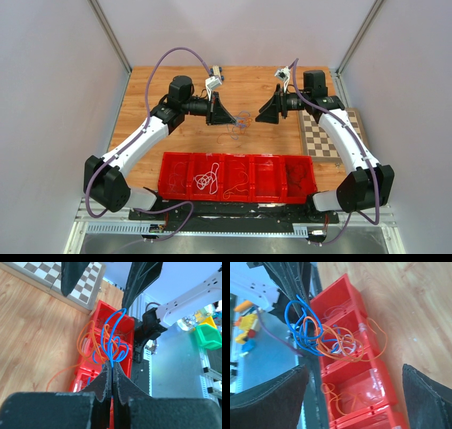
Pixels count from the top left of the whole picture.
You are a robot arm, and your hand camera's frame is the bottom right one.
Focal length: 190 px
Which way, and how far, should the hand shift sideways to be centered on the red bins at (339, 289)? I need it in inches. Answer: 2.2 in to the left.
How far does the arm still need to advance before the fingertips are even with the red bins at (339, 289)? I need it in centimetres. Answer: 38.3 cm.
